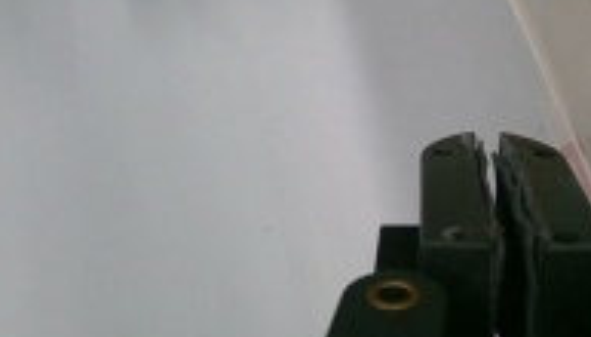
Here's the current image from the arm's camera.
### From the surface at column 405, row 22, how far is the surface at column 231, row 102?
3.6 inches

### Find the depth of the surface at column 534, row 130.
10.9 inches

### quick q: the surface at column 405, row 22 under 5.8 inches from the cam? (Y/N)
N

### How far off is the surface at column 485, row 50 from whoever took this picture?
11.7 inches

### The surface at column 197, row 29 — depth?
13.4 inches

### Is the separation between the surface at column 295, row 194 and the camera under 30 inches? (Y/N)
Y

### For this image, determine the depth of the surface at column 231, row 102.
12.6 inches

